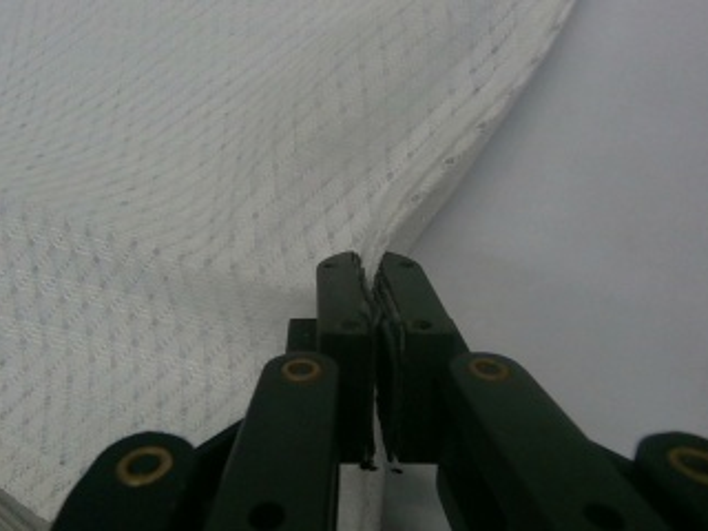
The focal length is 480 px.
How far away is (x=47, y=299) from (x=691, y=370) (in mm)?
177

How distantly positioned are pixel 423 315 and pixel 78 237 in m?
0.113

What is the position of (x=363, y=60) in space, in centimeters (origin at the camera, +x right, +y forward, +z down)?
(0.3, 15.2, -6.5)

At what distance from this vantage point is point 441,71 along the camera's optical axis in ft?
0.469

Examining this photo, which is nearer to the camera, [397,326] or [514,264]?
[397,326]

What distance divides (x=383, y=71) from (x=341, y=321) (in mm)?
96

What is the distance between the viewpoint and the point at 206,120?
0.164 metres

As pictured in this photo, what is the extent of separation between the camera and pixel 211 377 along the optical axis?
0.115 metres

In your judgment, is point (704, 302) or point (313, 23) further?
point (313, 23)

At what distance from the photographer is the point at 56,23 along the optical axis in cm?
18.2

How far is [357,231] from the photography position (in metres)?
0.125

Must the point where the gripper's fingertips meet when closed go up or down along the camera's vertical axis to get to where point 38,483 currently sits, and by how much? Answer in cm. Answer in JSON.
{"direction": "down", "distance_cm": 4.5}

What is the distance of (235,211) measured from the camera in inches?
5.54

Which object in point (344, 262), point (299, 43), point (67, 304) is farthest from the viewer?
point (299, 43)

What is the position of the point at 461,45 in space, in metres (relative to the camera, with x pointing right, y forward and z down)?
(0.032, 0.146, -0.066)

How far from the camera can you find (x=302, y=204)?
13.5 cm

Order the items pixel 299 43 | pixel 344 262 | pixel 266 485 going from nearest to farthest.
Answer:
pixel 266 485
pixel 344 262
pixel 299 43

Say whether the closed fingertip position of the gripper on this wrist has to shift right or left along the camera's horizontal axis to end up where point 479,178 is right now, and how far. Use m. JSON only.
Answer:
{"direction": "right", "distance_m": 0.035}

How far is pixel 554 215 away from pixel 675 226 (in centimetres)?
3.2

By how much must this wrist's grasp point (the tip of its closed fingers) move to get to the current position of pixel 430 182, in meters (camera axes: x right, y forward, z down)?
(0.017, 0.011, -0.028)

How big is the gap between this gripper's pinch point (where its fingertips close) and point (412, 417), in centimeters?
4.0

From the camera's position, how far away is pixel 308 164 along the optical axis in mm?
141

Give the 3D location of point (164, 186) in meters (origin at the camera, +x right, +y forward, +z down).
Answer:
(-0.062, 0.153, -0.026)

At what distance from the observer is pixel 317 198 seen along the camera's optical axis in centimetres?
13.5

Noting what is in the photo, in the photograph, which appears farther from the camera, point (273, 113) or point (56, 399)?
point (273, 113)

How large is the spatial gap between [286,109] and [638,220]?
0.111 metres

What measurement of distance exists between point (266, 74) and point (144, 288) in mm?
88
